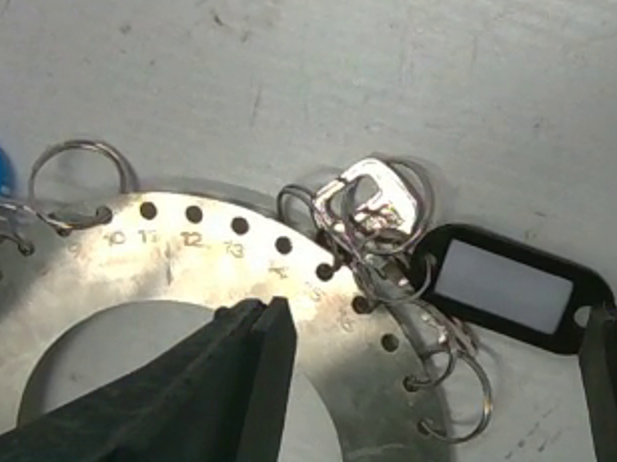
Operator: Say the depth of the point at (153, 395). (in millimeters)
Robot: 103
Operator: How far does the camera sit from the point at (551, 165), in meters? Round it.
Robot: 0.19
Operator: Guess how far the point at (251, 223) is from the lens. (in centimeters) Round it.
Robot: 21
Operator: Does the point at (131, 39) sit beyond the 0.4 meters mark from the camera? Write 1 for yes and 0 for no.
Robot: 0
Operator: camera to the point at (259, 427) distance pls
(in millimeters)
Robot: 133
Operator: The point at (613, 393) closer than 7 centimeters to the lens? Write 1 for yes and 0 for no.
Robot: 0
